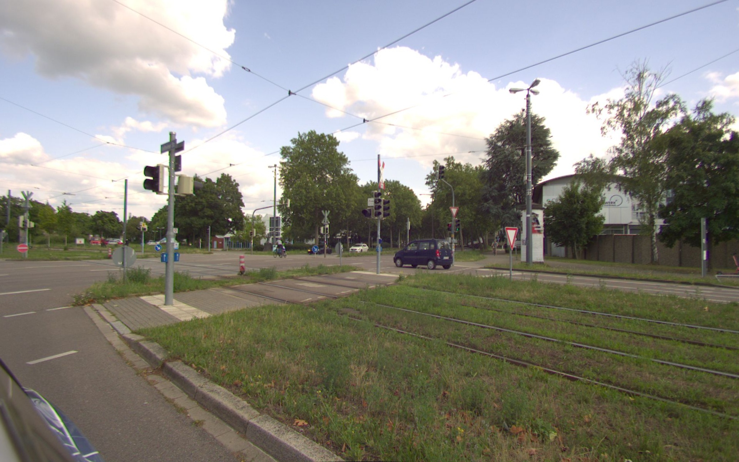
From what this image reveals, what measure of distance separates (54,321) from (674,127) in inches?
1217

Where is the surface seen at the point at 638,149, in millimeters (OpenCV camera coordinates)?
(18415, -5211, 25758)

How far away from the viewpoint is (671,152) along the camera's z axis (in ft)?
78.1

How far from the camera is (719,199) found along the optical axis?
19.7 metres

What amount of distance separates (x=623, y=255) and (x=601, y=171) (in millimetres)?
8664

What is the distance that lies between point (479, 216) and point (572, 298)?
53.8 m

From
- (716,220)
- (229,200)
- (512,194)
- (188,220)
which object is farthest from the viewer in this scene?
(229,200)

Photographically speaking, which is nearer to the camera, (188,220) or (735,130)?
(735,130)

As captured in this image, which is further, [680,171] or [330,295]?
[680,171]

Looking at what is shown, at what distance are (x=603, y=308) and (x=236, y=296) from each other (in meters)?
8.72

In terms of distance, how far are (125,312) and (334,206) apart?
156 ft

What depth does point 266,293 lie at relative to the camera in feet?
34.7

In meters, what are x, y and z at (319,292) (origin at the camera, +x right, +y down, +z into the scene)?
(-1.26, 1.75, 10.91)

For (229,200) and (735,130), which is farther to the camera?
(229,200)

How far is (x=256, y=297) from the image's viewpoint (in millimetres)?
9959

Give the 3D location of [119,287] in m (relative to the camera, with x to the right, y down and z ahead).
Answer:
(-6.38, 1.48, 10.02)

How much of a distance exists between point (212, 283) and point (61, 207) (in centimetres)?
5138

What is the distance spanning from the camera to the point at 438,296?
10.3 m

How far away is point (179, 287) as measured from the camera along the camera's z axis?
10.3m

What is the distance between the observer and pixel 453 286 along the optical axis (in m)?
12.0

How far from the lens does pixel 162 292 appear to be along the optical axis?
994 cm

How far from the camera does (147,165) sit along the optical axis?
798 centimetres

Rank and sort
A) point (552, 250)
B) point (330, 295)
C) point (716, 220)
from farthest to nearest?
point (552, 250), point (716, 220), point (330, 295)
